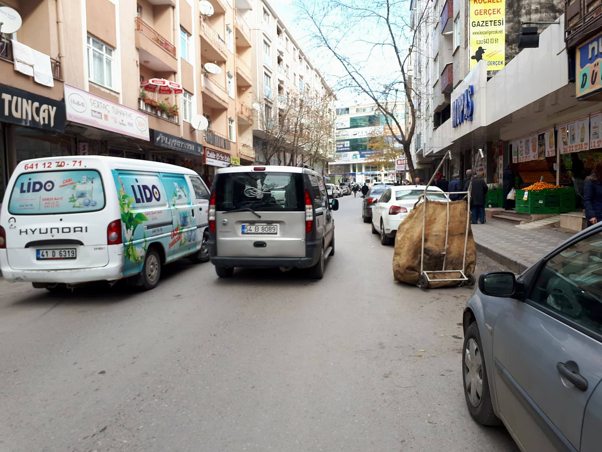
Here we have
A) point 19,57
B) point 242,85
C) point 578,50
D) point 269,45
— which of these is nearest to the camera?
point 578,50

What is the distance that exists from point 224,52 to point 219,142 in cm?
584

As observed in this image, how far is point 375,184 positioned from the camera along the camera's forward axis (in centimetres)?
3150

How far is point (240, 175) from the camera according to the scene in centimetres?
763

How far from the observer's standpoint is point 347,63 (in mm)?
23953

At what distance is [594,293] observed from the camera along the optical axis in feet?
6.68

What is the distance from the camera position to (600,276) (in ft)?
6.80

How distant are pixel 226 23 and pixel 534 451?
31893 mm

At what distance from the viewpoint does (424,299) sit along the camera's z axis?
6.70m

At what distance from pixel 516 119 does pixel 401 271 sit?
32.4 ft

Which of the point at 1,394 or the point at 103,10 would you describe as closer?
the point at 1,394

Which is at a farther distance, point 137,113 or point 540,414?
point 137,113

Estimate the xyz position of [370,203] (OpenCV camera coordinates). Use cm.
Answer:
(278, -88, 1895)

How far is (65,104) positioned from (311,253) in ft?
28.1

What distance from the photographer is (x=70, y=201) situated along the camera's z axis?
6.46 metres

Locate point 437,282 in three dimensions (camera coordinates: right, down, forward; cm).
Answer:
(209, 87, 727)

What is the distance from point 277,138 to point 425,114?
39.0 feet

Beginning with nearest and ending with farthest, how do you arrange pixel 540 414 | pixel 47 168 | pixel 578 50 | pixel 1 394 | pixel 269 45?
pixel 540 414 < pixel 1 394 < pixel 47 168 < pixel 578 50 < pixel 269 45

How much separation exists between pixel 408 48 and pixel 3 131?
17993mm

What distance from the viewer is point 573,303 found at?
213 cm

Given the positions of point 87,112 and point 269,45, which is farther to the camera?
point 269,45

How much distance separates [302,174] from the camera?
7.54 m

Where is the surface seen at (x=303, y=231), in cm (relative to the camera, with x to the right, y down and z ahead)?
(4, 9, 748)
